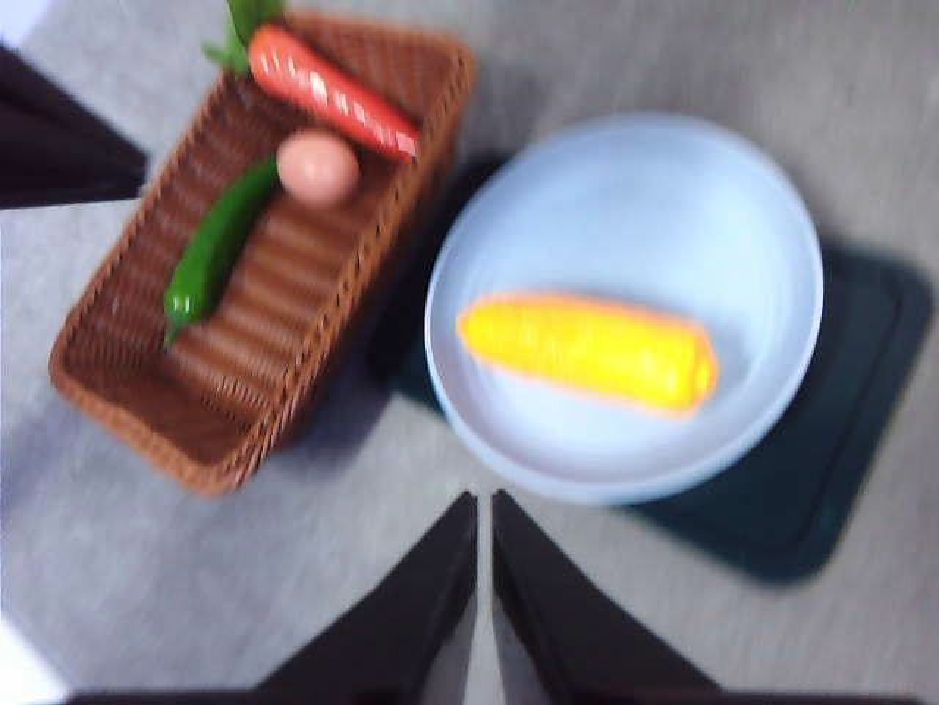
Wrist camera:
Quick one: is the corn under 20 millimeters wide?
A) Yes B) No
B)
Which of these is closer to the viewer: the basket or the plate?
A) the basket B) the plate
B)
Find which of the corn and the green pepper lies farther from the camera.
A) the corn B) the green pepper
B)
What's the physical length of the corn?
A) 66 millimeters B) 33 millimeters C) 131 millimeters D) 16 millimeters
C)
